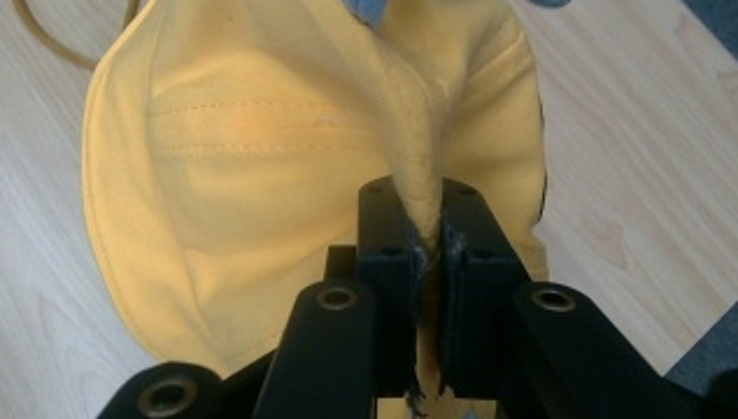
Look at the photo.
Operator: What distance separates the spot at pixel 24,327 from the camera? (Unit: centimeters)
Robot: 26.3 centimeters
Operator: From the camera's point of view, is the yellow hat seen at 266,140 more than 30 centimeters away?
Robot: No
Operator: Find the distance between the fabric seen at 429,224 and the camera. (Unit: centimeters)
Robot: 9.5 centimeters
